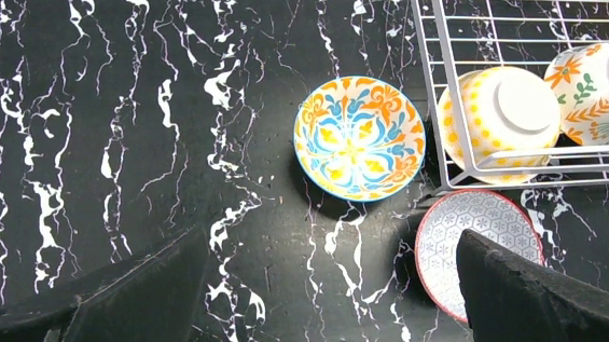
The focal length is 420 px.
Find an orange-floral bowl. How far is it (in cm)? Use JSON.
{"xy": [358, 139], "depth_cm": 42.9}
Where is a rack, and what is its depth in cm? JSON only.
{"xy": [499, 0], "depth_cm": 51.3}
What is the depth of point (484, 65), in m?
0.485
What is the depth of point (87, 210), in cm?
38.5
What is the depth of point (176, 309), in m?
0.118
